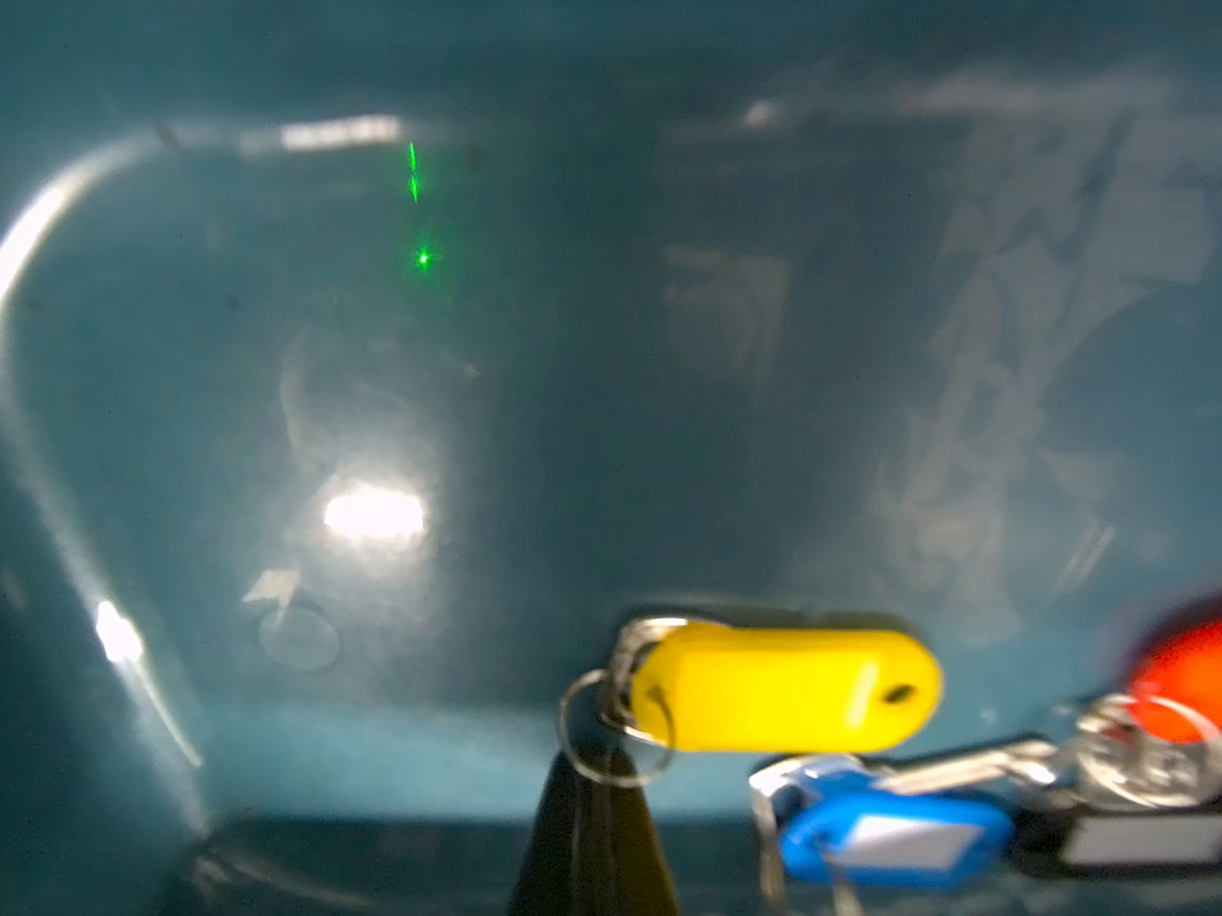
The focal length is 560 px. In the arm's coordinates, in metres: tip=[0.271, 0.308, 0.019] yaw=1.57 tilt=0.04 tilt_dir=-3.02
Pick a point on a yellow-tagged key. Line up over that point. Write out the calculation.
Yellow-tagged key: pixel (730, 688)
Going straight down, the gripper lands at: (613, 763)
Gap right in the picture ≈ 0.018 m
Gap up in the picture ≈ 0.018 m
Picture right, in the arm's axes = (cos(yaw), sin(yaw)) = (cos(1.57), sin(1.57)) = (0.001, 1.000)
Picture up, in the arm's axes = (-sin(yaw), cos(yaw)) = (-1.000, 0.001)
Move = gap right · picture right + gap up · picture up = 0.018 · (0.001, 1.000) + 0.018 · (-1.000, 0.001) = (-0.018, 0.018) m
New position = tip + move = (0.271, 0.308) + (-0.018, 0.018) = (0.253, 0.326) m
Length of the move = √((-0.018)² + 0.018²) = 0.025 m
Lined up already (within 0.02 m)? 0.025 ≥ 0.02, so no
